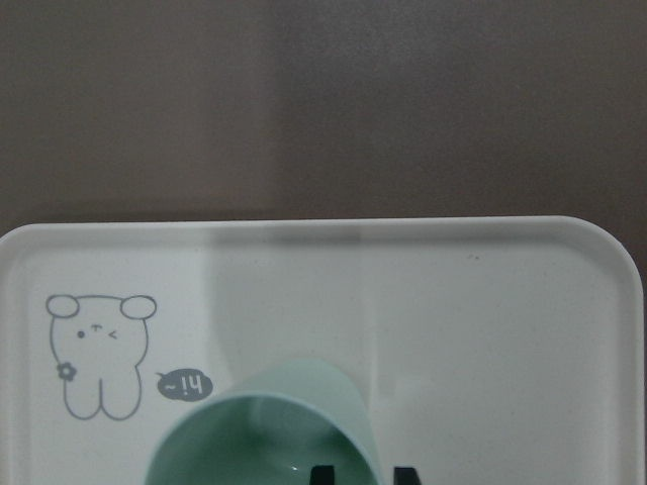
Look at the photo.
**Tell me the distance from the viewpoint to the point at (382, 459). Answer in a sentence.**
The point at (382, 459) appears at a camera distance of 21.7 centimeters.

**Does the point at (605, 405) sit beyond the 30 centimeters mark from the camera? (yes/no)**
no

**camera-to-point at (19, 194) minus camera-to-point at (595, 210)? Answer in a sentence.**
The additional distance from the camera to the point at (19, 194), beyond the point at (595, 210), is 3.7 centimeters.

